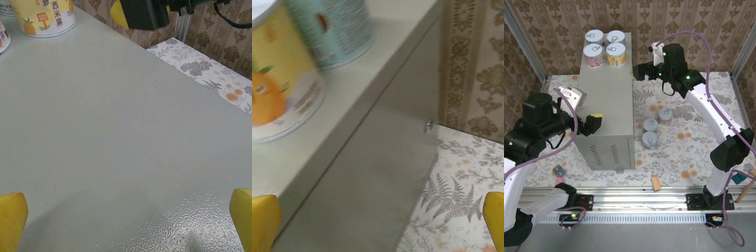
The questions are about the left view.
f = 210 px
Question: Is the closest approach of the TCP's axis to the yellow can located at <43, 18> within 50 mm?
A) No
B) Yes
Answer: A

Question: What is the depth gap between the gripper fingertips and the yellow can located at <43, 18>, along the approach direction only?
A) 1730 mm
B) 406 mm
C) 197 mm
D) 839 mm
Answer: C

